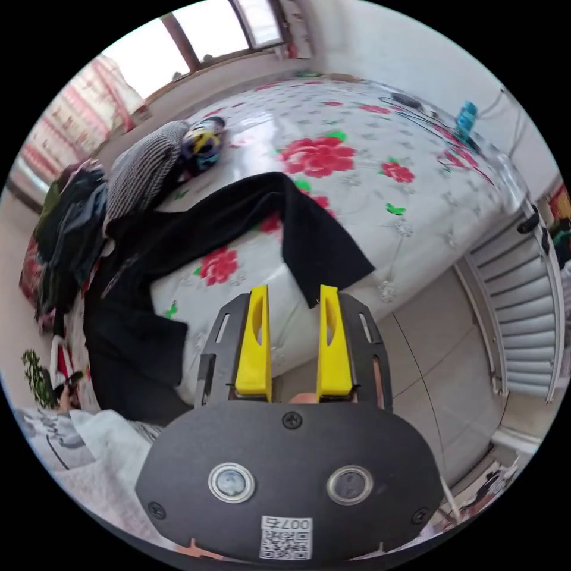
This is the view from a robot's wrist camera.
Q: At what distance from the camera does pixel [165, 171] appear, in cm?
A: About 29.7 cm
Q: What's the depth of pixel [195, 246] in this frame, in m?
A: About 0.291 m
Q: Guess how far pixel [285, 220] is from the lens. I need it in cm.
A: About 26.1 cm
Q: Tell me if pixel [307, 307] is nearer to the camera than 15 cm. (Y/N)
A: N
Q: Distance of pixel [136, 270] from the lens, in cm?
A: About 30.4 cm
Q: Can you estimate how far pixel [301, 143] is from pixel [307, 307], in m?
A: About 0.436 m
